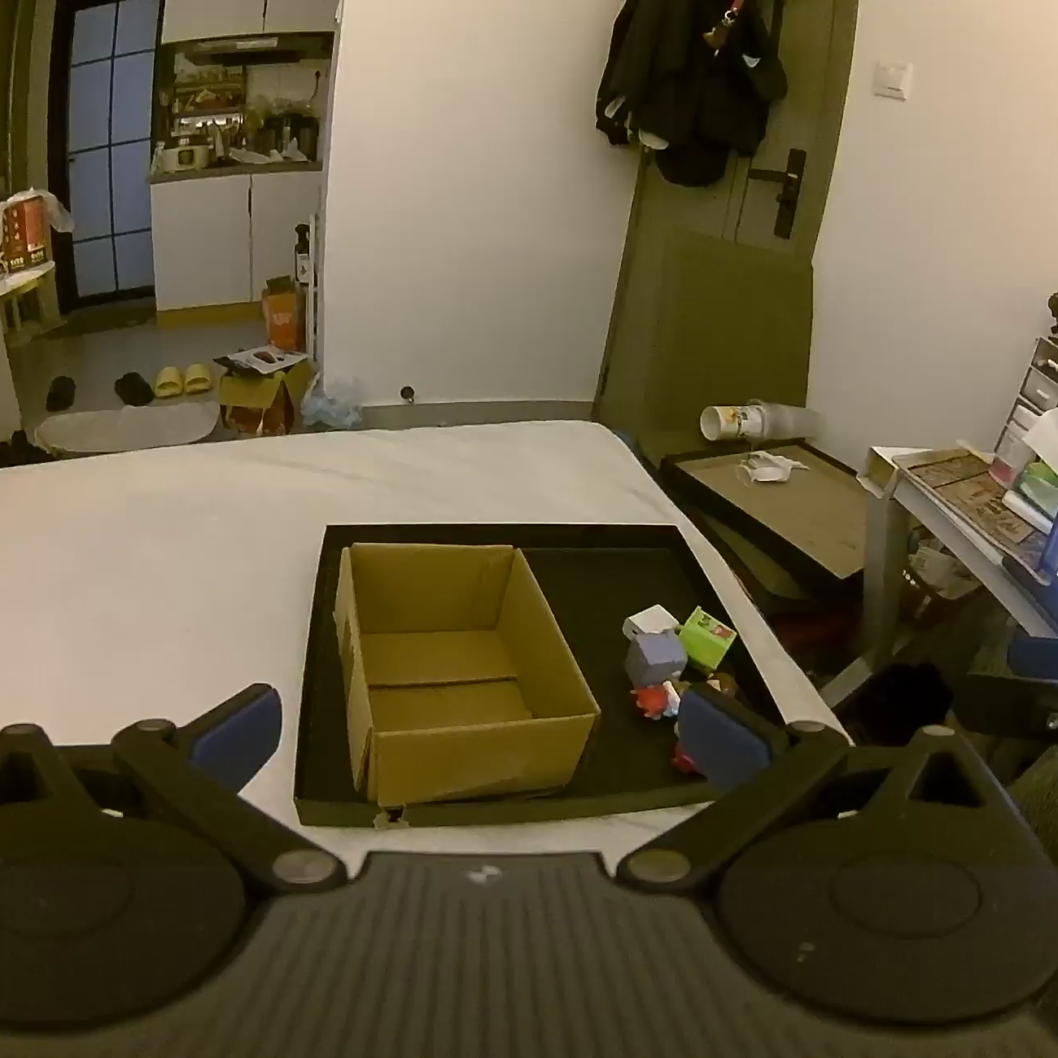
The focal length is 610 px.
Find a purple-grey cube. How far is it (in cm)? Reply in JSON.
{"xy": [655, 659], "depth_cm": 52.0}
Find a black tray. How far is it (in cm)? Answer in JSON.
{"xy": [601, 574], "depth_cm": 67.7}
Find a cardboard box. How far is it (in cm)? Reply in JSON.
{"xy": [470, 696], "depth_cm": 50.8}
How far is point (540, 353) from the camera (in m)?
1.906
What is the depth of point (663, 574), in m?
0.689
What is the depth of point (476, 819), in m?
0.412
